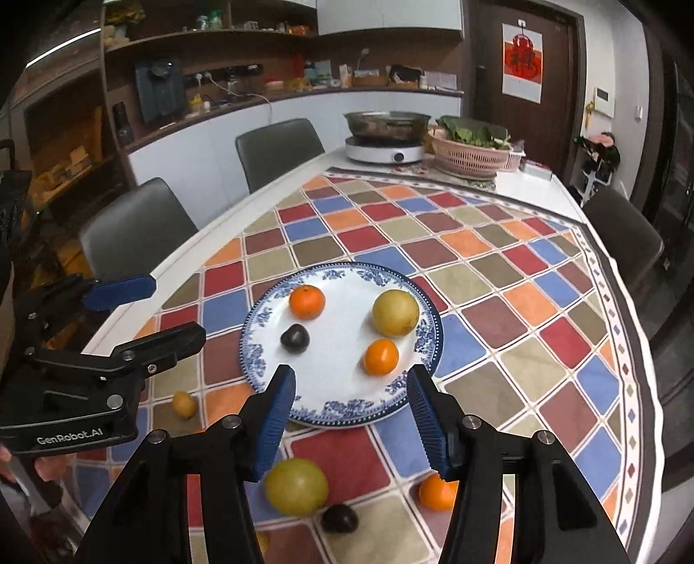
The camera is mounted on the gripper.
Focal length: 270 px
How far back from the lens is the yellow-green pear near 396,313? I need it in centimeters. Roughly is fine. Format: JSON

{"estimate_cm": 25}

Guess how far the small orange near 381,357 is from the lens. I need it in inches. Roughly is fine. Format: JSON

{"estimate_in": 9}

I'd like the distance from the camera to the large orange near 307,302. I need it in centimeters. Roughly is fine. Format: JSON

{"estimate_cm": 29}

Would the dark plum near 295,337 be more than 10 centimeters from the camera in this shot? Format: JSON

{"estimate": true}

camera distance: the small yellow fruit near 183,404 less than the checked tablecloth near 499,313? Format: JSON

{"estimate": true}

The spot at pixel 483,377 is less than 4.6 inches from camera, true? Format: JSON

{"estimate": false}

